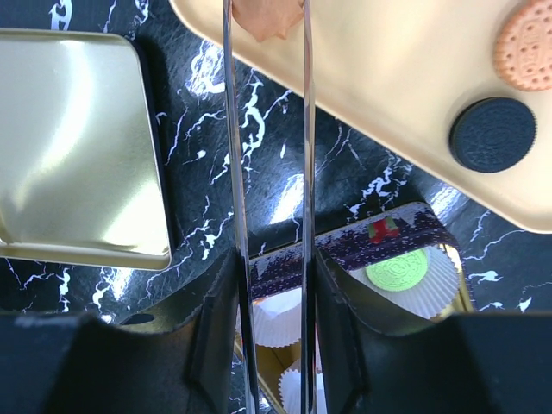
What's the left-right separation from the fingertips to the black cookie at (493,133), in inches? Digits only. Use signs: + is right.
+5.1

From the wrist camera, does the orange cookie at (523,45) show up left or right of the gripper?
right

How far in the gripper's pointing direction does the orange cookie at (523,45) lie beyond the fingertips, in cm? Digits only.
10.3

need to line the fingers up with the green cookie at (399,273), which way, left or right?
right

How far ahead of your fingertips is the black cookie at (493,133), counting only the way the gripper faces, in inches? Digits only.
3.2

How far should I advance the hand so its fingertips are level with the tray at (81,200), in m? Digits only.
0.101

